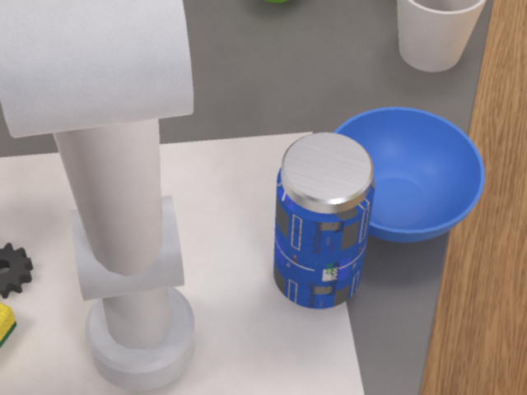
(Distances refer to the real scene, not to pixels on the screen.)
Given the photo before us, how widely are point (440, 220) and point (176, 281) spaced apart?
0.27 m

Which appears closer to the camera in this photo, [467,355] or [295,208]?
[295,208]

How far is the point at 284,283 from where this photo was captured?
80.6 cm

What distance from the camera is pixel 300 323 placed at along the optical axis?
81.0 centimetres

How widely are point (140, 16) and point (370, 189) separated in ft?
1.29

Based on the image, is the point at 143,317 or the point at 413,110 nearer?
the point at 143,317

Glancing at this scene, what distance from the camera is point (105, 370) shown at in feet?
2.49

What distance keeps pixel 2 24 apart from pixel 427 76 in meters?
0.67

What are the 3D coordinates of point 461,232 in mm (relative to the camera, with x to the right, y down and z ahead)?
(371, 66, 1955)

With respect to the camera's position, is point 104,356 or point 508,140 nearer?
point 104,356

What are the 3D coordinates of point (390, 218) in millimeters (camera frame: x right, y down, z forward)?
(106, 17, 870)

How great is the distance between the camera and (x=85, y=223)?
57.4 cm

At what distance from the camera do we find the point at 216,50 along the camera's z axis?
0.99m

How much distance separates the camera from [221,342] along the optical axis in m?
0.80

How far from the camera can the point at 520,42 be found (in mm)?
2269

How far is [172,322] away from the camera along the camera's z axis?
0.77 meters
